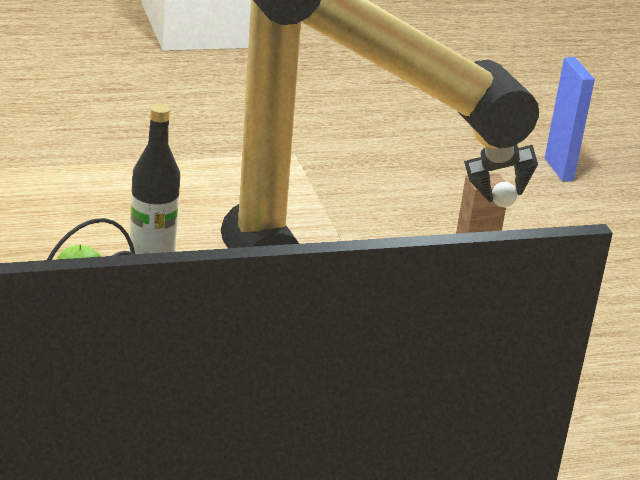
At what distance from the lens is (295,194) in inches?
118.96

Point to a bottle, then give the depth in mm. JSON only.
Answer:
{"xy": [155, 190], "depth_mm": 2640}

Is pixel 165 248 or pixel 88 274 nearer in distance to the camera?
pixel 88 274

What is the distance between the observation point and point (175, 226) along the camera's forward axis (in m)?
2.704

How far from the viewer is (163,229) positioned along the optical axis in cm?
268.2

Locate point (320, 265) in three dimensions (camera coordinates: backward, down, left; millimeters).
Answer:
(-1843, 28, -1)

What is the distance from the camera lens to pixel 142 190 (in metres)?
2.645

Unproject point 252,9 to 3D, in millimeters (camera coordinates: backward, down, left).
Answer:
(-2436, -333, 98)

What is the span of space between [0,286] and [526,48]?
3.919 metres

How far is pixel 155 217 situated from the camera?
8.746 feet

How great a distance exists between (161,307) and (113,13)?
3.687m

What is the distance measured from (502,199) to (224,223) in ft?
1.546

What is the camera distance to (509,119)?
2529mm

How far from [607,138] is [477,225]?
1095 millimetres

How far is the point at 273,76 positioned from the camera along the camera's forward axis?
8.095 feet

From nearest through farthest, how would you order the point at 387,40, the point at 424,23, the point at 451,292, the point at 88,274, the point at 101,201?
the point at 88,274 < the point at 451,292 < the point at 387,40 < the point at 101,201 < the point at 424,23

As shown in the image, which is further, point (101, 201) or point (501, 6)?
point (501, 6)

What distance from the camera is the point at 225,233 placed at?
8.760 ft
